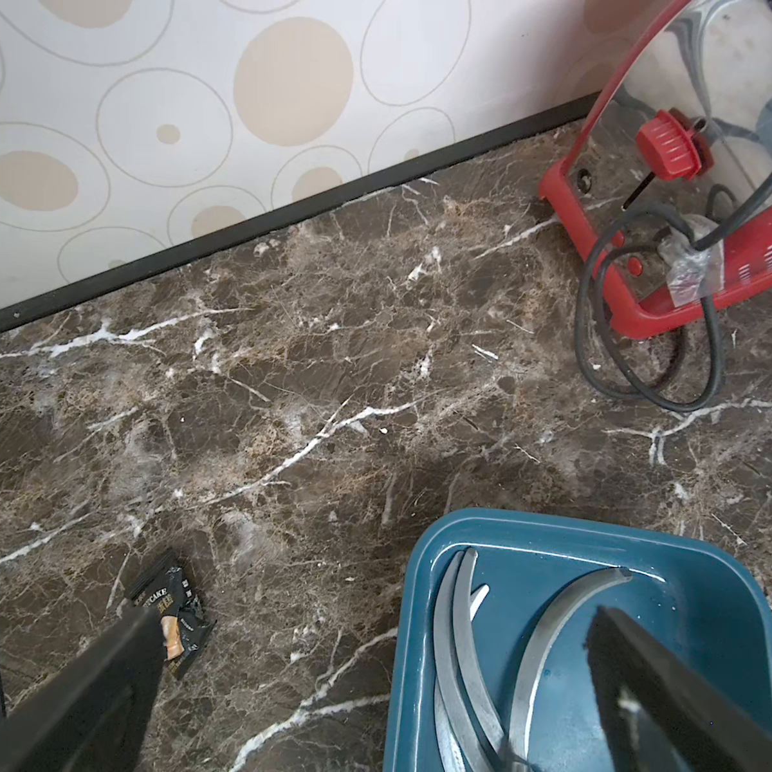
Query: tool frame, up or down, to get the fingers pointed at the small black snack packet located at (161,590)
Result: It's down in the gripper's frame.
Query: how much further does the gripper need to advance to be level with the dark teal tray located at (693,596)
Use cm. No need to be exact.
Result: Looks like 17 centimetres.
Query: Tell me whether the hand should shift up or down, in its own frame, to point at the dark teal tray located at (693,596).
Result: It's down.
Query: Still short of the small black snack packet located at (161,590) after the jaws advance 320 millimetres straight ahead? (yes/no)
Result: No
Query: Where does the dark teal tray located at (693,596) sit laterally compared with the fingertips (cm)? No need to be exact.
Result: Best guess: 25 centimetres to the right.
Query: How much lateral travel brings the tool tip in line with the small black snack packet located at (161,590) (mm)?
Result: Probably 170 millimetres to the left.
